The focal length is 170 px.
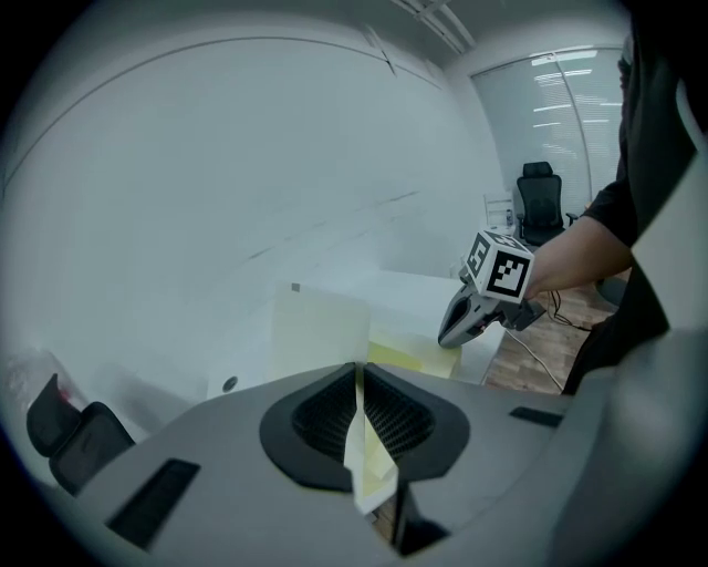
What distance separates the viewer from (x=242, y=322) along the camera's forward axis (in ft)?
1.748

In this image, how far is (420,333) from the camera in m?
0.401

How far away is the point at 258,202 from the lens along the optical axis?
51.2cm

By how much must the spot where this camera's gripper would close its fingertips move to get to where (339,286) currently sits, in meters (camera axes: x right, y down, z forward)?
(-0.089, -0.035, 0.633)

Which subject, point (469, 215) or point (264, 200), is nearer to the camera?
point (264, 200)

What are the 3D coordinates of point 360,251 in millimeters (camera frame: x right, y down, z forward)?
(13, -144, 783)

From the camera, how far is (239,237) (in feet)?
1.629

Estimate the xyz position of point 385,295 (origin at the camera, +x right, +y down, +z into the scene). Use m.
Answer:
(0.107, 0.049, 0.624)

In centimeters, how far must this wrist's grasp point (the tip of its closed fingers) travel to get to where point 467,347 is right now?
32.6

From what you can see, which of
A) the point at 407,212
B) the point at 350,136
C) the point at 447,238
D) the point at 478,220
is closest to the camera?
the point at 350,136

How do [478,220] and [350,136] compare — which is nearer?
[350,136]

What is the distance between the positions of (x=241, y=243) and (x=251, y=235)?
4.4 cm

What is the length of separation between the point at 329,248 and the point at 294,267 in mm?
165

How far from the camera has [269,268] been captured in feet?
1.865

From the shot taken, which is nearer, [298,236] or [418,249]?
[298,236]

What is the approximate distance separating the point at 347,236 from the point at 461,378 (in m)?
0.658

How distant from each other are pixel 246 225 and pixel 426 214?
104.8 cm

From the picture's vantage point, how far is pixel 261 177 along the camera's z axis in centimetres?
50.1

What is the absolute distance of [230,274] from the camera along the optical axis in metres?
0.495

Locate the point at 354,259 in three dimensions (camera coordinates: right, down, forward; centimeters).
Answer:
(-1.3, -10.5, 77.1)

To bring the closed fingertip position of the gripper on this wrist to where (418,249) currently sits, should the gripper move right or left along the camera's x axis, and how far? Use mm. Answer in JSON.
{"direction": "right", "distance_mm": 390}

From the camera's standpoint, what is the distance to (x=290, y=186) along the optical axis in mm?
566

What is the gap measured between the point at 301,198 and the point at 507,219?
96.17 inches

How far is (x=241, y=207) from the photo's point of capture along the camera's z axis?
1.587ft

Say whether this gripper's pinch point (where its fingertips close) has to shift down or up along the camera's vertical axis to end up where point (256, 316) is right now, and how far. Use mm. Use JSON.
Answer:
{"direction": "down", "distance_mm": 73}

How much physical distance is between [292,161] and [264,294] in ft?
1.735

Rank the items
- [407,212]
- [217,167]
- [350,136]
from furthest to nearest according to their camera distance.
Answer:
[407,212] > [350,136] > [217,167]
